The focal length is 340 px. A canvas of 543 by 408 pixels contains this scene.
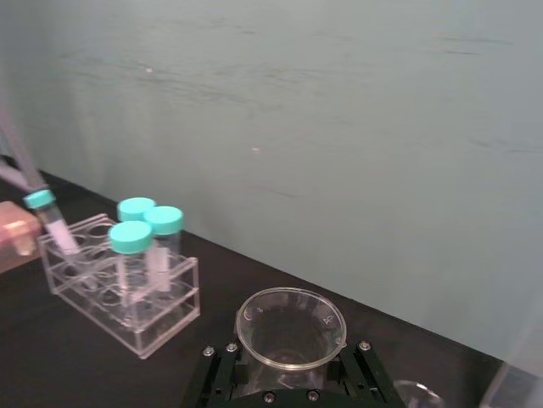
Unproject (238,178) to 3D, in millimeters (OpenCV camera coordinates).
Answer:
(-76, -65, 810)

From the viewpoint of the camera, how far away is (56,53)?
1.05 meters

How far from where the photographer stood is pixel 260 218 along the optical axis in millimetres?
820

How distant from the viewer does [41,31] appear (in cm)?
104.8

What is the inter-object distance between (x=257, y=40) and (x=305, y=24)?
0.358ft

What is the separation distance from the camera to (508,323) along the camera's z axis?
57.8 cm

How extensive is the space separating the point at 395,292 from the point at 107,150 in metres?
0.95

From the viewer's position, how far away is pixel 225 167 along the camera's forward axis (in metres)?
0.82

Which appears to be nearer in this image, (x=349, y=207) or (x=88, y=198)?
(x=88, y=198)

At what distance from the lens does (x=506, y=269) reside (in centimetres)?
54.6

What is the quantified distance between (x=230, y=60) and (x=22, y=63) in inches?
37.60

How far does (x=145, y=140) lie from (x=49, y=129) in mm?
581

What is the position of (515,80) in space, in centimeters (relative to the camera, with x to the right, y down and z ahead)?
(33.4, -17.0, 45.1)

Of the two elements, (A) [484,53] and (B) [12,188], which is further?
(B) [12,188]

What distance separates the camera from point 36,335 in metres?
0.33

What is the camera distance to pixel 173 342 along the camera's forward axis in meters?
0.33

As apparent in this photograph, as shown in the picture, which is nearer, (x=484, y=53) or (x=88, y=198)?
(x=484, y=53)

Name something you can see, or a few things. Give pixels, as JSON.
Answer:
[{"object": "small beaker", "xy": [418, 392]}]
